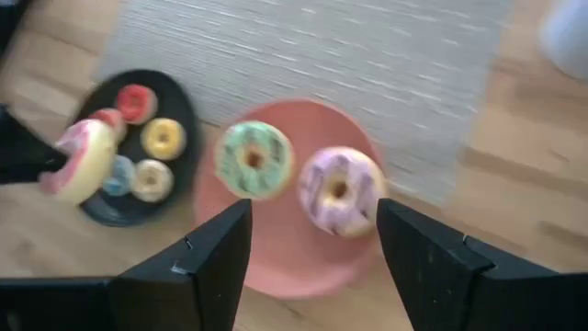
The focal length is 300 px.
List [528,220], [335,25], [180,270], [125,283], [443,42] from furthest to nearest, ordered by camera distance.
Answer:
[335,25] → [443,42] → [528,220] → [180,270] → [125,283]

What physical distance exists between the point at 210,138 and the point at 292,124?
0.350 feet

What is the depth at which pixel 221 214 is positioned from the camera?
3.55 inches

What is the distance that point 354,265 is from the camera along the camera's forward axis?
0.932 ft

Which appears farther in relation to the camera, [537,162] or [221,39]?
[221,39]

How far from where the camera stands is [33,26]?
18.69 inches

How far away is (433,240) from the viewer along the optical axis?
7.3cm

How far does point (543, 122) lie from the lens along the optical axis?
0.929 ft

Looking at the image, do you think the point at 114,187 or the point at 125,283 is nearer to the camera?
the point at 125,283

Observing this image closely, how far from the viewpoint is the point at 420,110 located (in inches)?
12.28

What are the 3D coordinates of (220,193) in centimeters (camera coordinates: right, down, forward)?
(-7.9, 3.2, 33.5)

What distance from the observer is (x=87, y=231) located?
0.388 metres

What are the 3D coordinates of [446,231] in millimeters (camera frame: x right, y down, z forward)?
(41, 17, 78)

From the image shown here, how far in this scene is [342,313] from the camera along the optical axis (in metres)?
0.300

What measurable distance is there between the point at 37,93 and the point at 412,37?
533mm

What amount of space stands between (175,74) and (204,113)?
0.075 m

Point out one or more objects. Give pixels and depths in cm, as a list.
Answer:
- pink plate (277, 248): 31.9 cm
- green donut (254, 159): 31.4 cm
- purple-pink donut (339, 189): 28.6 cm

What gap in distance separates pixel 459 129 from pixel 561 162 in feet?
0.301
